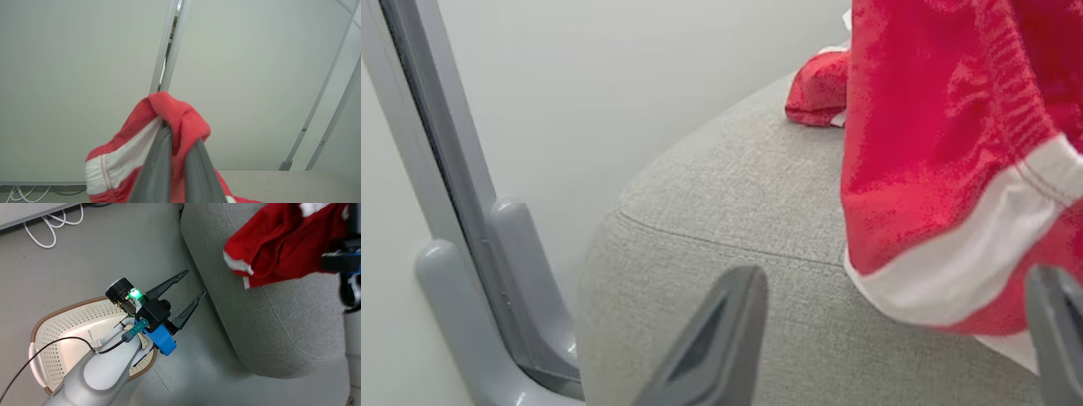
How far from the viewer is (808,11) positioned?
110.9 cm

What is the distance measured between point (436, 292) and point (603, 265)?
256 millimetres

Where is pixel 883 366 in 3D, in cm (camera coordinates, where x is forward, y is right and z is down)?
(30.8, 7.3, 7.6)

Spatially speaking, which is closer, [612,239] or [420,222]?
[612,239]

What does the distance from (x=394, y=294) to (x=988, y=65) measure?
21.02 inches

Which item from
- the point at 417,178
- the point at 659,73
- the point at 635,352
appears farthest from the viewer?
the point at 659,73

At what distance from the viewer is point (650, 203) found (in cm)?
42.0

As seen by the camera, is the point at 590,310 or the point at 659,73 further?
the point at 659,73

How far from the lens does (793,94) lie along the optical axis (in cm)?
43.6

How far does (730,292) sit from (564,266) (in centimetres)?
66.8

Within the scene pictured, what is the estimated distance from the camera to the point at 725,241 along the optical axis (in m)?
0.371

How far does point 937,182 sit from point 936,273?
0.029 meters

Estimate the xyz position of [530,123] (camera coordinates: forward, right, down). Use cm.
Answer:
(69.2, -16.8, -7.2)

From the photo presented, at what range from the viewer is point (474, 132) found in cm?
64.6

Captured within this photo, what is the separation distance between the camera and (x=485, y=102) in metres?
0.651

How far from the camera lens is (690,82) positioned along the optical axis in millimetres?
881

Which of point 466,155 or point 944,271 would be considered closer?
point 944,271

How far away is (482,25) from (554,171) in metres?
0.150

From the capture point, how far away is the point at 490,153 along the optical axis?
0.663 m

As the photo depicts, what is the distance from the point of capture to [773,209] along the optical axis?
14.61 inches

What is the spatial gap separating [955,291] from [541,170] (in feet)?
1.853

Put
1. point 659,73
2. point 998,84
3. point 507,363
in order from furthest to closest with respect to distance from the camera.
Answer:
1. point 659,73
2. point 507,363
3. point 998,84

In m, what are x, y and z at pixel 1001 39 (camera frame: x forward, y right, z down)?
(0.177, 0.075, -0.046)
